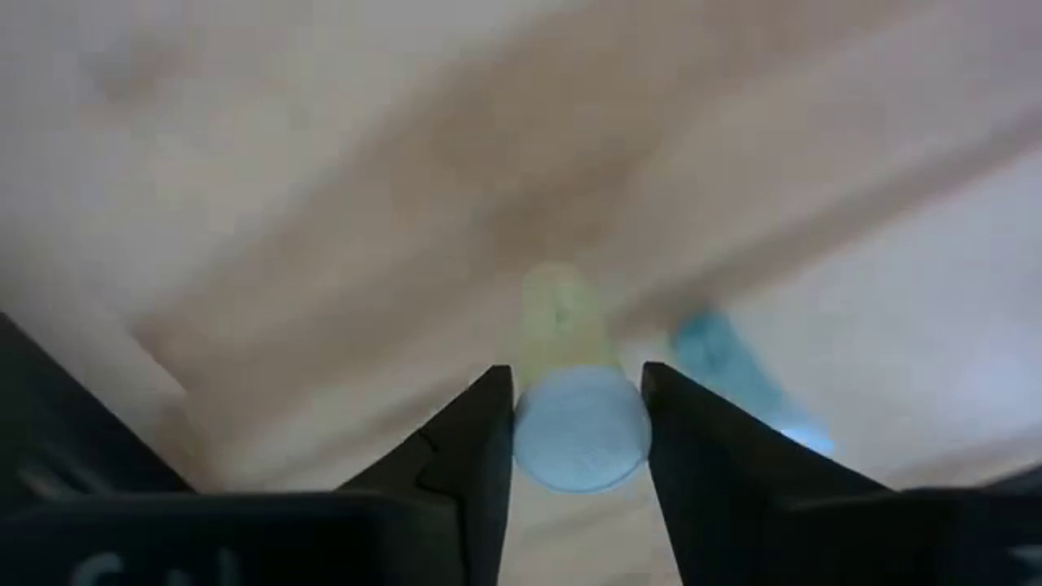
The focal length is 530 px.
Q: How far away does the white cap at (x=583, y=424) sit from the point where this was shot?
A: It's about 92 millimetres away.
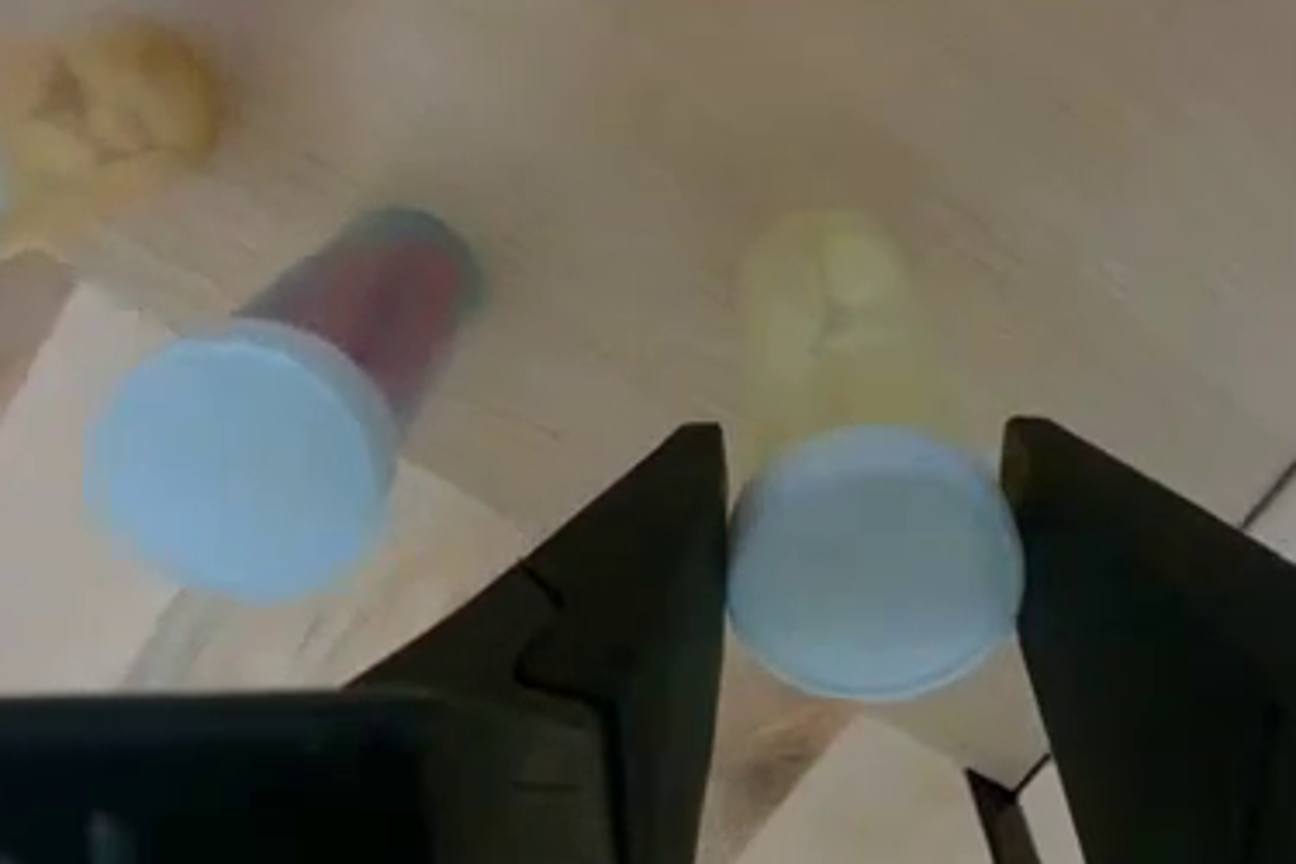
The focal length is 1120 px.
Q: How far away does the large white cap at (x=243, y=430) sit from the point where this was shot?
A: It's about 99 millimetres away.
